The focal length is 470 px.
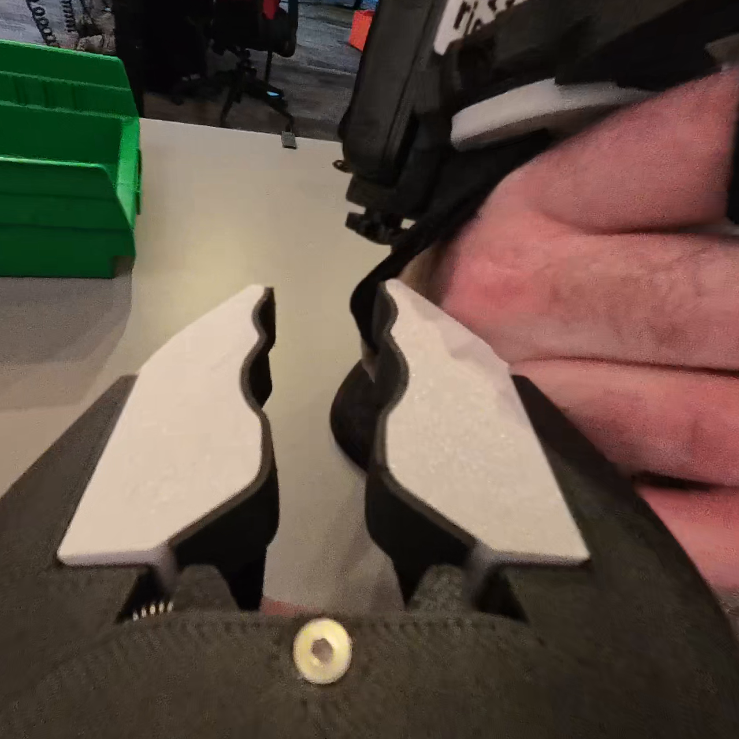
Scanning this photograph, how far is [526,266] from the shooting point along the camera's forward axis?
103 mm

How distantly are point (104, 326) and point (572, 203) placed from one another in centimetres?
32.1

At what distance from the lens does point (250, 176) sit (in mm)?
512

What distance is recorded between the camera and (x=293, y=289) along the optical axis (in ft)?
1.324

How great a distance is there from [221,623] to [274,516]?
1.04 inches

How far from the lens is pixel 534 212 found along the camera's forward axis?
102mm

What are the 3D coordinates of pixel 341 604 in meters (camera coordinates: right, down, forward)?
(-0.017, 0.119, 0.252)

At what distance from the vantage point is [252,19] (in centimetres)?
189.0

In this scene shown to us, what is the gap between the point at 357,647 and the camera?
5.2cm

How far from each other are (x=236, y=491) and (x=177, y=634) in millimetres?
21

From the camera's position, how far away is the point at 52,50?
0.364 m

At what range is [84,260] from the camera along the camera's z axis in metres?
0.324

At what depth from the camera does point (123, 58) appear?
4.453 ft

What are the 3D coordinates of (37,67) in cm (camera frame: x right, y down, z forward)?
(-30.0, -27.3, 36.8)

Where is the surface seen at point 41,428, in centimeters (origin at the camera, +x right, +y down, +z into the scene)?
(-19.2, 3.3, 25.8)
